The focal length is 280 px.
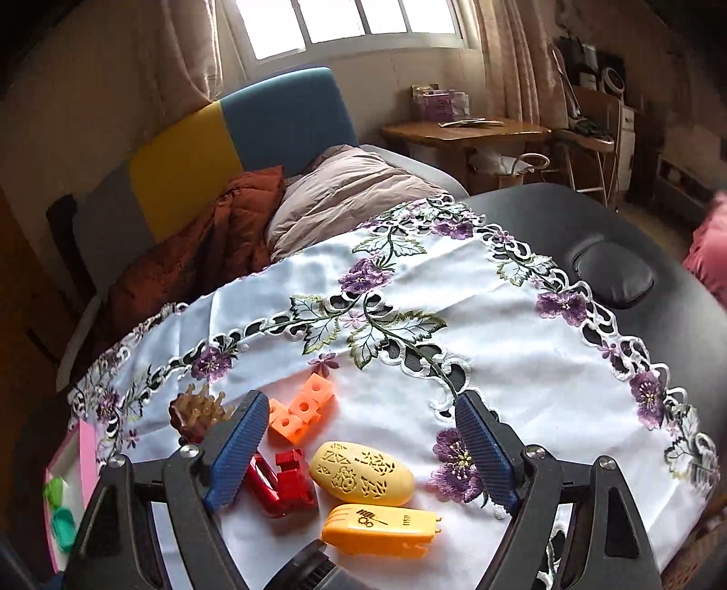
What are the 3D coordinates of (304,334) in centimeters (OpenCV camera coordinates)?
(-6.0, 1.8, 29.0)

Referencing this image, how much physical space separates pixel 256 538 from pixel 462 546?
15.0 centimetres

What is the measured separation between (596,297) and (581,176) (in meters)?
1.590

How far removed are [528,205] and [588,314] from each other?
0.818 ft

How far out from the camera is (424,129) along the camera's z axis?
2.624 ft

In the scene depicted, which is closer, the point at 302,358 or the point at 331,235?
the point at 302,358

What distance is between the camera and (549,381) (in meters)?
0.189

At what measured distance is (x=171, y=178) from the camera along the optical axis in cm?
64.9

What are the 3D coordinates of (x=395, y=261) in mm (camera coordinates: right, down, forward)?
(42, -70, 340)

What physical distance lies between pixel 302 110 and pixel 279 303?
0.720m

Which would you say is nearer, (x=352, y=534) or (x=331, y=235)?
(x=352, y=534)

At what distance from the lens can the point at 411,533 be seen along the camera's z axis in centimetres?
11.9

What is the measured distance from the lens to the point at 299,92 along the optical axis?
64.6 cm

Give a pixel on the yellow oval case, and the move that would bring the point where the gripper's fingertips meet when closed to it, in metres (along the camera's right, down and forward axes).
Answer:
[362,472], offset (0.000, 0.063, 0.030)

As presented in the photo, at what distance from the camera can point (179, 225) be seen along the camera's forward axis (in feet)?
2.378

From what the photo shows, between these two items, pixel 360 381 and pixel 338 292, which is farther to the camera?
pixel 338 292

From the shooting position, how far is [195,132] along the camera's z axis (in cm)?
61.3

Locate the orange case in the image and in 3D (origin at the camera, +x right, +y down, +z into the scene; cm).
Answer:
(379, 530), at (1.0, 11.9, 12.3)

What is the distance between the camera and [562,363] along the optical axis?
0.195 m
